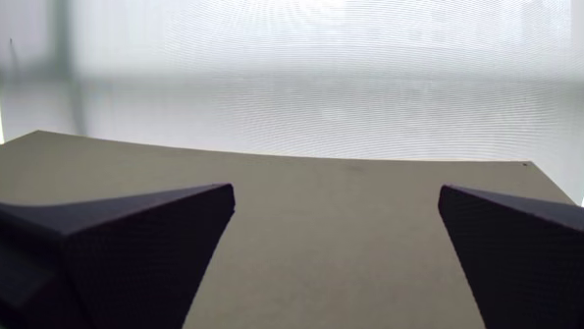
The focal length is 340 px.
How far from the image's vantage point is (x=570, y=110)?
51.8 centimetres

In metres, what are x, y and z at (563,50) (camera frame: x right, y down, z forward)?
(0.534, -0.206, 0.477)

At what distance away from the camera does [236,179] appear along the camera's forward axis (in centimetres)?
50.8

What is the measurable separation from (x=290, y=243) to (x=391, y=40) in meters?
0.410

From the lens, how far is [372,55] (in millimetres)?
578

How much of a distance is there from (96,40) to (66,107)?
24.0 cm

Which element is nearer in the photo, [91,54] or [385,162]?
[385,162]

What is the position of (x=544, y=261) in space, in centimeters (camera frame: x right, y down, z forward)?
(5.0, 2.3, 5.3)

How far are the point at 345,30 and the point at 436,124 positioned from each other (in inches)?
9.74

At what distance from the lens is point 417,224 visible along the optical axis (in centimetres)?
36.2

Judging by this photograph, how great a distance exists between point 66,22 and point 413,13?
871mm

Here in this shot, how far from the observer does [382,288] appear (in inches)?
10.74

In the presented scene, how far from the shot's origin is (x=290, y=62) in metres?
0.618

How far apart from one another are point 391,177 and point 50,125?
98.0 cm

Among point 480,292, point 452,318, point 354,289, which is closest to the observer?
point 480,292

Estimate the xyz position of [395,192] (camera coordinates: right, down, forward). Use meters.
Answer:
(0.137, 0.041, 0.439)

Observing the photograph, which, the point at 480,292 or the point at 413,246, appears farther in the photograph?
the point at 413,246

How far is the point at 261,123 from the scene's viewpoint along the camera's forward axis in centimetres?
67.7

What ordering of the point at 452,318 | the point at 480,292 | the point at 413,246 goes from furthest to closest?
the point at 413,246, the point at 452,318, the point at 480,292

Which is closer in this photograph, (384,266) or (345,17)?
(384,266)

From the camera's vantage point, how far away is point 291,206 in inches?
16.74

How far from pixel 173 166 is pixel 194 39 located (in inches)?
10.68

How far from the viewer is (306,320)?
0.811ft
